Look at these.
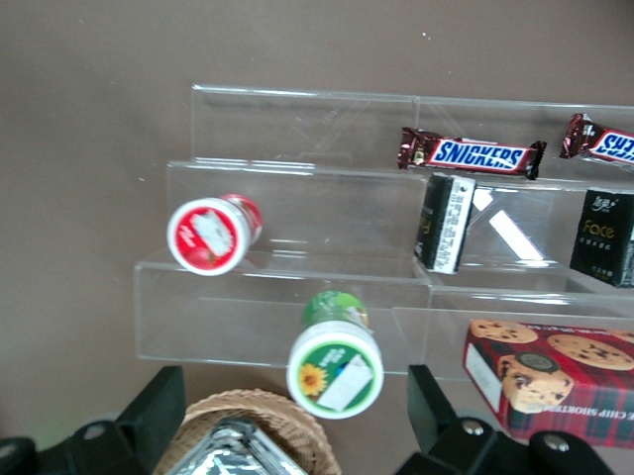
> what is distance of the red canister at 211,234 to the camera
26.6 cm
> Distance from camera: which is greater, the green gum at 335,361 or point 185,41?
point 185,41
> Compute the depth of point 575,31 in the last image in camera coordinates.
39.7 cm
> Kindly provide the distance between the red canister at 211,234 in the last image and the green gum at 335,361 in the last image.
12.2 cm
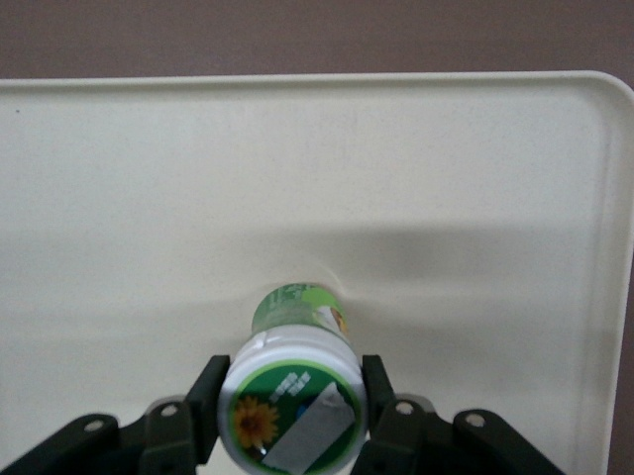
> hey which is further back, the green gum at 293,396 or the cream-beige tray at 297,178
the cream-beige tray
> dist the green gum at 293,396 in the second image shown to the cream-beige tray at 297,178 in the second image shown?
11.4 cm
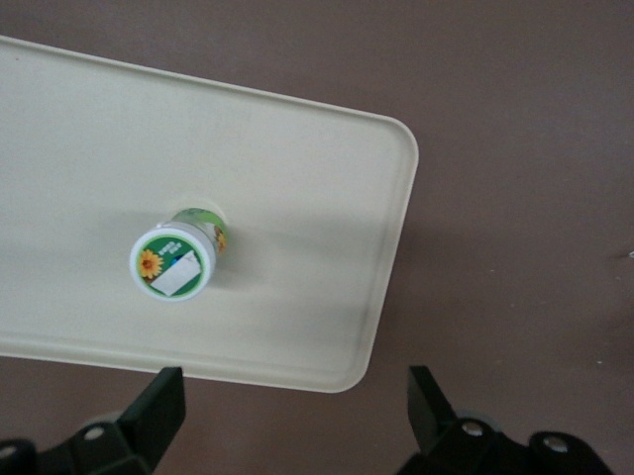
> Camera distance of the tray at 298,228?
34.5 cm
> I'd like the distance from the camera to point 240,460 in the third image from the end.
39.4 cm
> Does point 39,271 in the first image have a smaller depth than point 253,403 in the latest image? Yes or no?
no
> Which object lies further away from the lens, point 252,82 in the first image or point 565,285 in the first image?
point 252,82 in the first image
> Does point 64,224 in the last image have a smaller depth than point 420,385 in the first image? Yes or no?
no
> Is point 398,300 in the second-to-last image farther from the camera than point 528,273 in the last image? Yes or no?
no
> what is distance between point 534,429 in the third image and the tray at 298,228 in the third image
35.8 cm
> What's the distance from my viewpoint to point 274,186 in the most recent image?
33.4 cm
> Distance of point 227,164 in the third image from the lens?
32.5 cm
